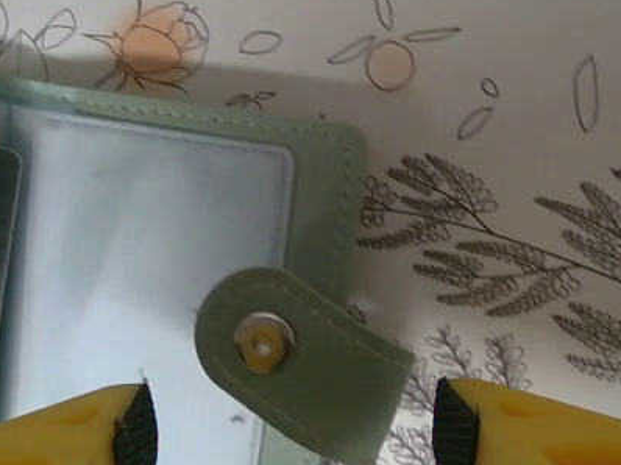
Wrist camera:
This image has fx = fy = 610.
Query: how much do i slide the jaws over and up or down so they're lined up on the card holder seen at (153, 200)
Result: About 0.028 m left and 0.016 m up.
Query: How should the TCP move, along its own three axes, to reach the metal snap?
Result: Go 0.005 m left, 0.004 m up and 0.012 m forward.
Query: How far ahead of the fingertips is the card holder seen at (153, 200), measured along the gripper's pointing direction?
Result: Estimated 0.039 m.
